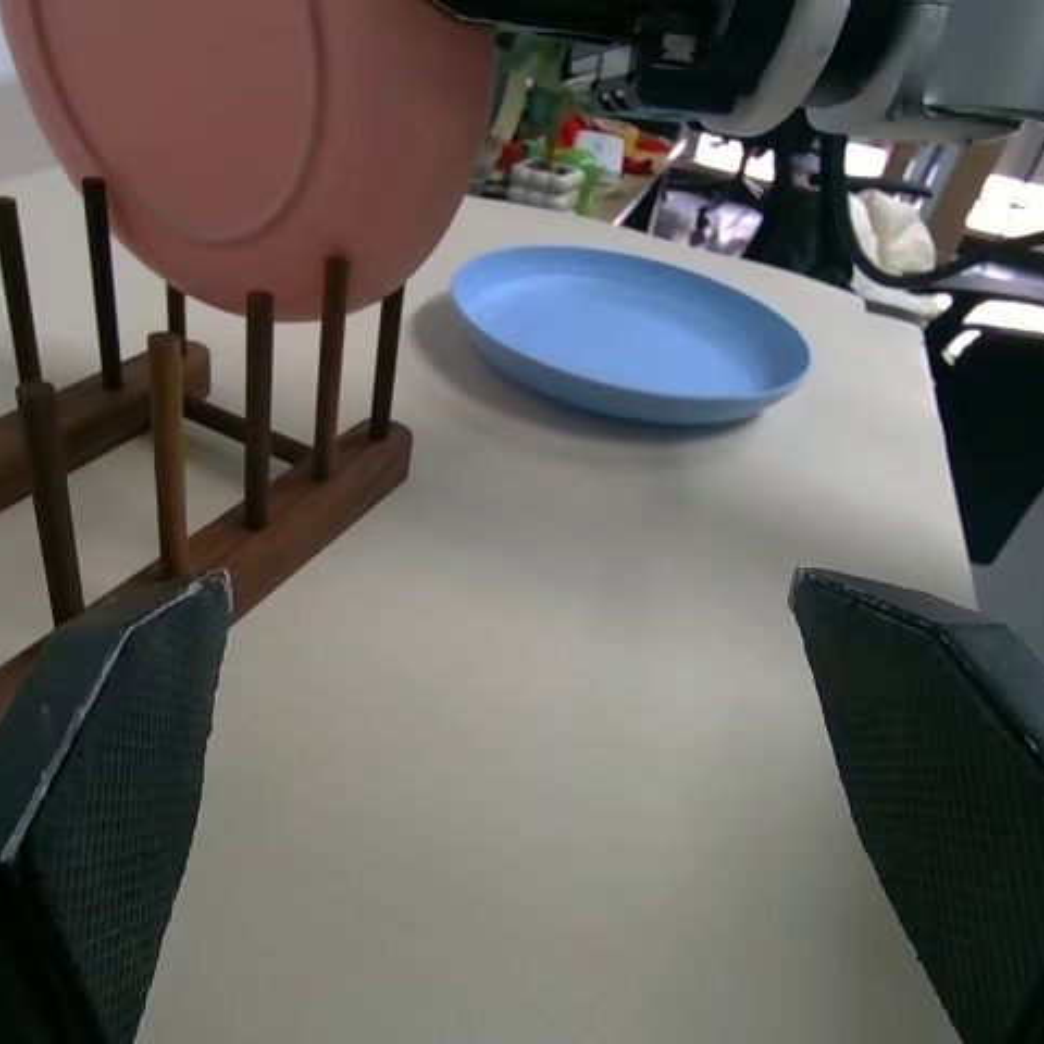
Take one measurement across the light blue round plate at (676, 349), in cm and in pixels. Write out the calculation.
Real size: about 19.2 cm
Opposite edges: (452, 297), (801, 378)
Size in the image = sqrt((801 - 452)^2 + (378 - 297)^2) = 358 px
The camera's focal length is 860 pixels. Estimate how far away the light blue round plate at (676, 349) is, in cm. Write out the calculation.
Depth = focal length * real size / size in the image = 860 * 19.2 / 358 = 46.1 cm
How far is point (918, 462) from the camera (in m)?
0.426
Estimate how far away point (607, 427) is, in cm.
40.4
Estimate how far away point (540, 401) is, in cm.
41.6
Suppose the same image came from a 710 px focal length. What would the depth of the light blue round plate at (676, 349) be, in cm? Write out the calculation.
Depth = focal length * real size / size in the image = 710 * 19.2 / 358 = 38.1 cm
